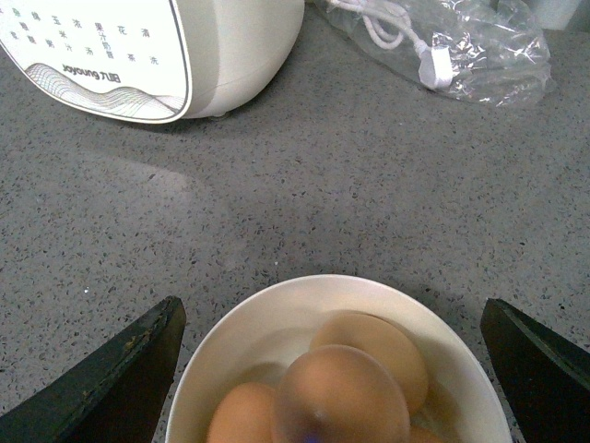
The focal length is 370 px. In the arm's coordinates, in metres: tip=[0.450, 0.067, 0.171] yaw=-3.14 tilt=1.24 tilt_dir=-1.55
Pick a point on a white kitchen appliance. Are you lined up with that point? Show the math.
White kitchen appliance: pixel (134, 60)
Going straight down, the gripper lands at: (320, 405)
Gap right in the picture ≈ -0.110 m
Gap up in the picture ≈ 0.174 m
Picture right, in the arm's axes = (cos(yaw), sin(yaw)) = (cos(-3.14), sin(-3.14)) = (-1.000, -0.002)
Picture up, in the arm's axes = (-sin(yaw), cos(yaw)) = (0.002, -1.000)
Move = gap right · picture right + gap up · picture up = -0.110 · (-1.000, -0.002) + 0.174 · (0.002, -1.000) = (0.110, -0.174) m
Target = tip + move = (0.450, 0.067) + (0.110, -0.174) = (0.560, -0.107) m
Length of the move = √(0.110² + (-0.174)²) = 0.206 m
Lined up (within 0.02 m)? 0.206 ≥ 0.02, so no
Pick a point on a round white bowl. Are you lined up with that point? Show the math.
Round white bowl: pixel (269, 329)
Going straight down, the gripper lands at: (320, 405)
Gap right in the picture ≈ -0.022 m
Gap up in the picture ≈ 0.022 m
Picture right, in the arm's axes = (cos(yaw), sin(yaw)) = (cos(-3.14), sin(-3.14)) = (-1.000, -0.002)
Picture up, in the arm's axes = (-sin(yaw), cos(yaw)) = (0.002, -1.000)
Move = gap right · picture right + gap up · picture up = -0.022 · (-1.000, -0.002) + 0.022 · (0.002, -1.000) = (0.022, -0.022) m
Target = tip + move = (0.450, 0.067) + (0.022, -0.022) = (0.472, 0.045) m
Length of the move = √(0.022² + (-0.022)²) = 0.031 m
Lined up (within 0.02 m)? 0.031 ≥ 0.02, so no
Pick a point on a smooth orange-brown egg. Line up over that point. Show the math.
Smooth orange-brown egg: pixel (365, 332)
Going straight down, the gripper lands at: (320, 405)
Gap right in the picture ≈ 0.018 m
Gap up in the picture ≈ 0.016 m
Picture right, in the arm's axes = (cos(yaw), sin(yaw)) = (cos(-3.14), sin(-3.14)) = (-1.000, -0.002)
Picture up, in the arm's axes = (-sin(yaw), cos(yaw)) = (0.002, -1.000)
Move = gap right · picture right + gap up · picture up = 0.018 · (-1.000, -0.002) + 0.016 · (0.002, -1.000) = (-0.018, -0.016) m
Target = tip + move = (0.450, 0.067) + (-0.018, -0.016) = (0.432, 0.051) m
Length of the move = √((-0.018)² + (-0.016)²) = 0.024 m
Lined up already (within 0.02 m)? 0.024 ≥ 0.02, so no
